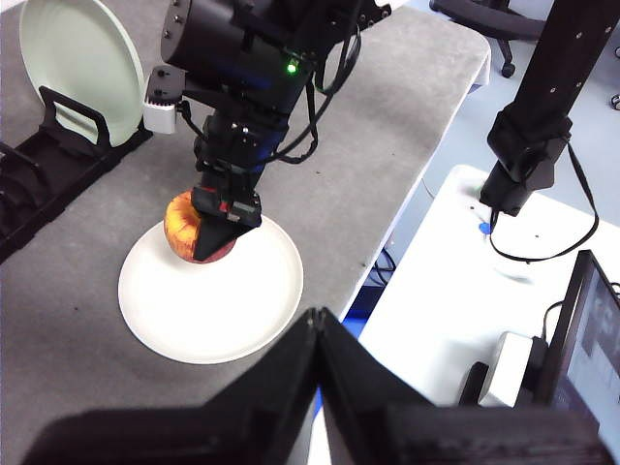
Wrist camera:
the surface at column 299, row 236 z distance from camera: 566 millimetres
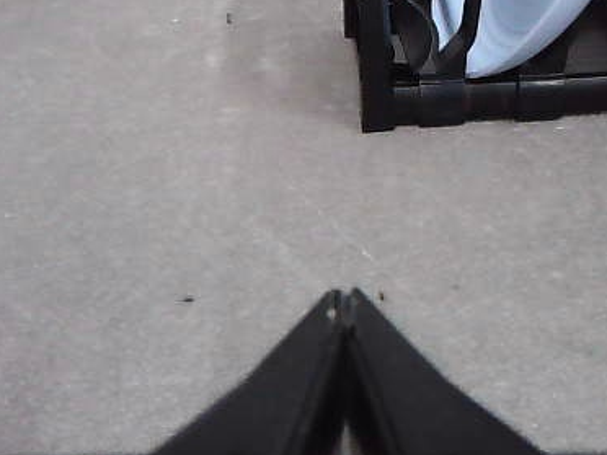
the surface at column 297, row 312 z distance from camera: 279 millimetres
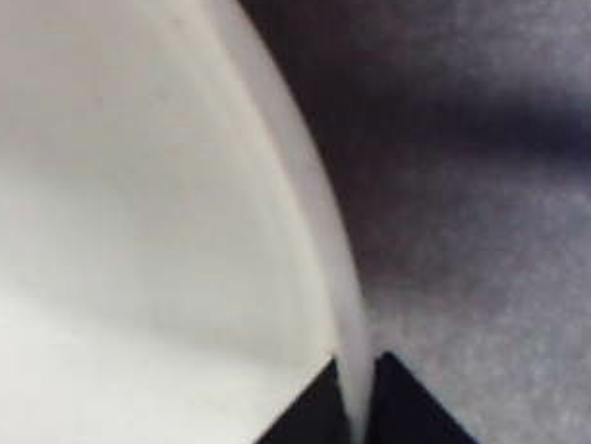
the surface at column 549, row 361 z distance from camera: 167 millimetres
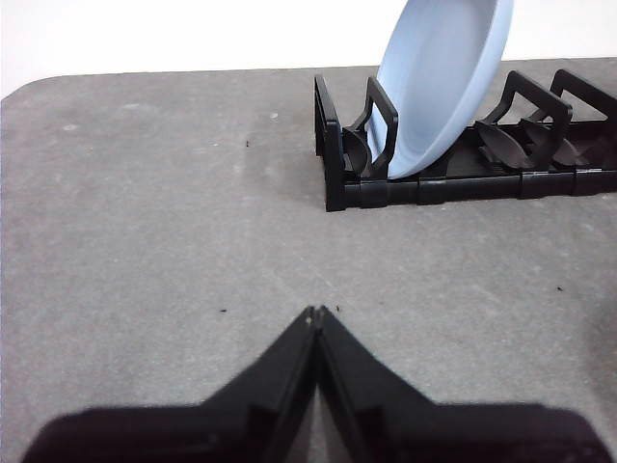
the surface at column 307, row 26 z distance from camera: 677 millimetres
